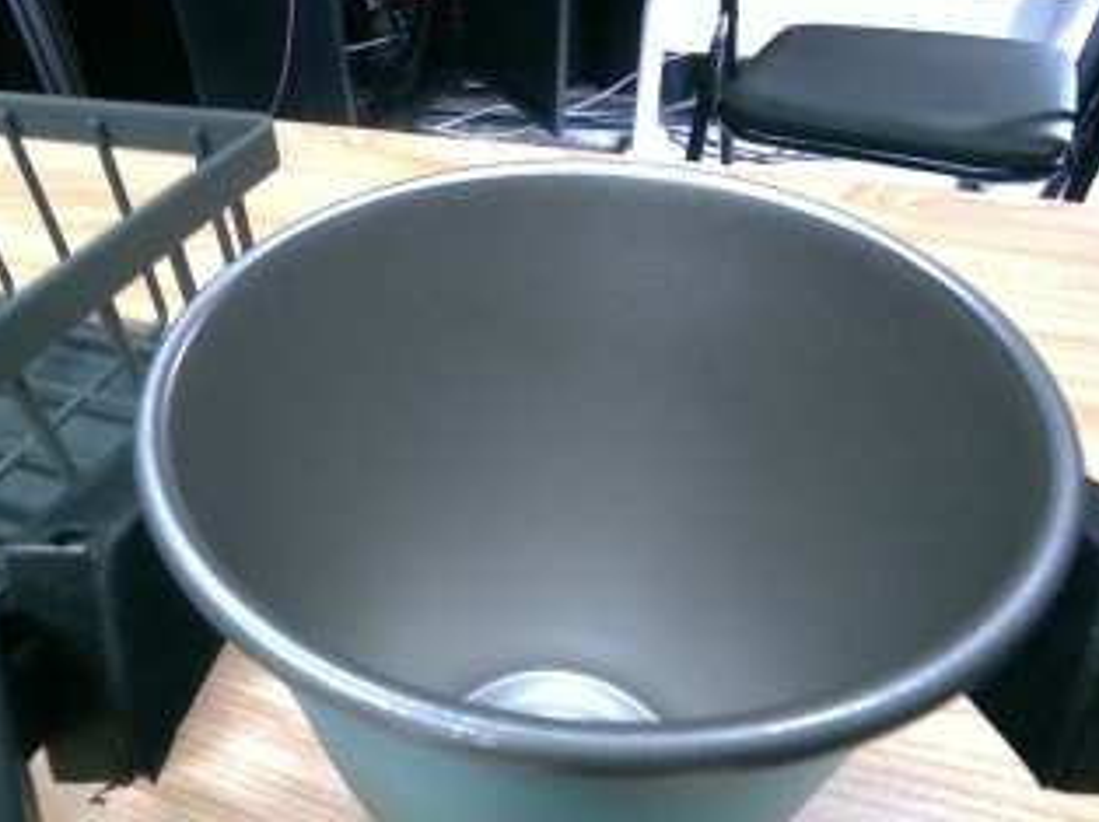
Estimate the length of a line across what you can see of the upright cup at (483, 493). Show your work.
Real span ≈ 7.8 cm
Opposite edges: (141, 493), (1079, 493)
Apparent span = 1079 - 141 = 938 px
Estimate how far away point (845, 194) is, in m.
0.34
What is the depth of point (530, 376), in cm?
12.4
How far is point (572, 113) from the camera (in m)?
1.94
